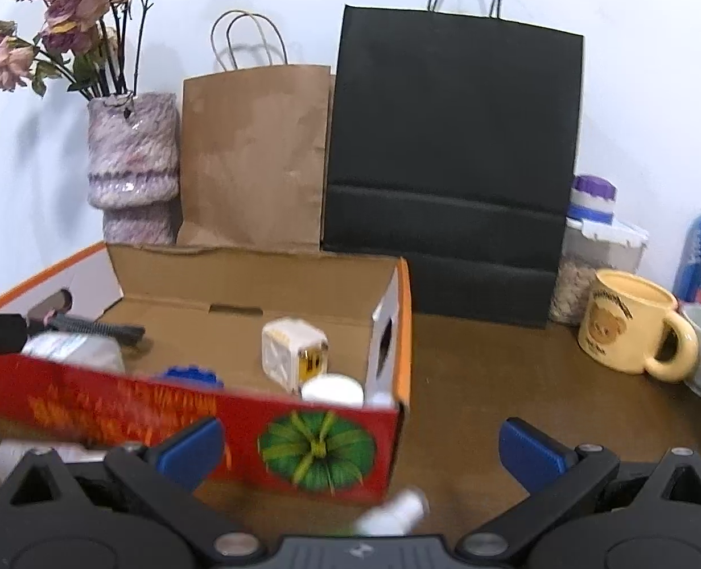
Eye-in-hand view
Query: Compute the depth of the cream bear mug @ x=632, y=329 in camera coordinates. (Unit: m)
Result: Approximately 0.334 m.
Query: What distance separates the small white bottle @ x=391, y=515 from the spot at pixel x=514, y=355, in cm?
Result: Approximately 24.5 cm.
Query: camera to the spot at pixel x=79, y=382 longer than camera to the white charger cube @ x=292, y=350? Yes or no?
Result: No.
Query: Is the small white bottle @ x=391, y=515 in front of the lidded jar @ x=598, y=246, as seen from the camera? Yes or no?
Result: Yes.
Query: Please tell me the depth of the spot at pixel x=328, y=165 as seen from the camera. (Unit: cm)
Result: Approximately 42.7 cm.
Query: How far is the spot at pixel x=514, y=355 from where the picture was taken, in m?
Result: Approximately 0.375 m.
